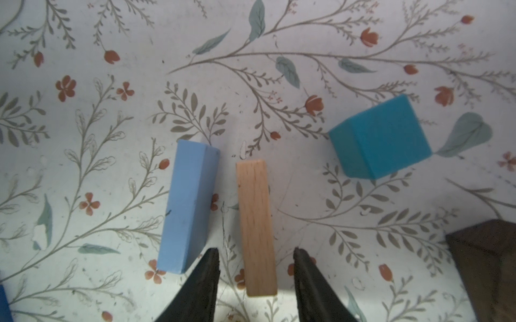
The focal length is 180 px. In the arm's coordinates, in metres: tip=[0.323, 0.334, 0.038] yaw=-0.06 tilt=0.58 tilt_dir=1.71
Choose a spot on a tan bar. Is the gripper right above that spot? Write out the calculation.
Tan bar: at (257, 223)
Going straight down, the gripper lands at: (254, 259)
Offset right in the image ≈ 0.003 m
Offset up in the image ≈ 0.020 m
Image right, in the arm's axes = (cos(yaw), sin(yaw)) = (cos(-0.06), sin(-0.06)) = (0.998, -0.060)
Image up, in the arm's axes = (-sin(yaw), cos(yaw)) = (0.060, 0.998)
Move = offset right × image right + offset up × image up = 0.003 × (0.998, -0.060) + 0.020 × (0.060, 0.998) = (0.004, 0.020) m
New position = tip + move = (0.323, 0.334) + (0.004, 0.020) = (0.327, 0.354) m
Distance to move = √(0.004² + 0.020²) = 0.02040 m
Lined up (within 0.02 m)? 0.02040 ≥ 0.02, so no
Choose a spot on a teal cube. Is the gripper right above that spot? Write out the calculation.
Teal cube: at (382, 136)
Going straight down, the gripper lands at: (254, 259)
Offset right in the image ≈ 0.061 m
Offset up in the image ≈ 0.058 m
Image right, in the arm's axes = (cos(yaw), sin(yaw)) = (cos(-0.06), sin(-0.06)) = (0.998, -0.060)
Image up, in the arm's axes = (-sin(yaw), cos(yaw)) = (0.060, 0.998)
Move = offset right × image right + offset up × image up = 0.061 × (0.998, -0.060) + 0.058 × (0.060, 0.998) = (0.064, 0.054) m
New position = tip + move = (0.323, 0.334) + (0.064, 0.054) = (0.387, 0.388) m
Distance to move = √(0.064² + 0.054²) = 0.084 m
Lined up (within 0.02 m)? 0.084 ≥ 0.02, so no
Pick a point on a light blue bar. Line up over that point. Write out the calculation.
Light blue bar: at (190, 205)
Going straight down, the gripper lands at: (254, 259)
Offset right in the image ≈ -0.030 m
Offset up in the image ≈ 0.028 m
Image right, in the arm's axes = (cos(yaw), sin(yaw)) = (cos(-0.06), sin(-0.06)) = (0.998, -0.060)
Image up, in the arm's axes = (-sin(yaw), cos(yaw)) = (0.060, 0.998)
Move = offset right × image right + offset up × image up = -0.030 × (0.998, -0.060) + 0.028 × (0.060, 0.998) = (-0.028, 0.030) m
New position = tip + move = (0.323, 0.334) + (-0.028, 0.030) = (0.295, 0.364) m
Distance to move = √((-0.028)² + 0.030²) = 0.041 m
Lined up before the move (within 0.02 m)? 0.041 ≥ 0.02, so no
